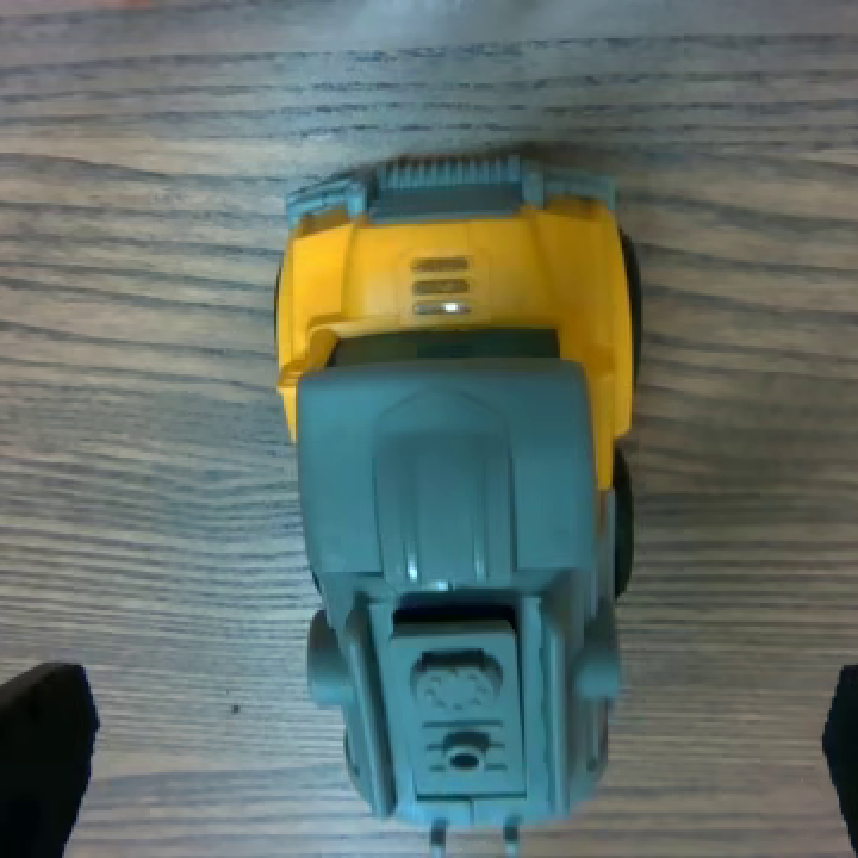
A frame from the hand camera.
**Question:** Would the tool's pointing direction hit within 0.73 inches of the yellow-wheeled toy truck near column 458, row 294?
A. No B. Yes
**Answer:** A

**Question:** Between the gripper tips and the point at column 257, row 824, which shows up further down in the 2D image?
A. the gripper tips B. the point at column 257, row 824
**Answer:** B

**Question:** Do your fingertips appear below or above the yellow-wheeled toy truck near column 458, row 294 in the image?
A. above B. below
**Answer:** B

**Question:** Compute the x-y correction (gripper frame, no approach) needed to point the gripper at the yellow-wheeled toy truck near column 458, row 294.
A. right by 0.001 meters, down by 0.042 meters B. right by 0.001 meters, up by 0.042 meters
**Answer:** B

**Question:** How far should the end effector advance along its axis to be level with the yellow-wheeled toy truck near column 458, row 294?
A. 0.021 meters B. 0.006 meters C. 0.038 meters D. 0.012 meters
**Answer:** C

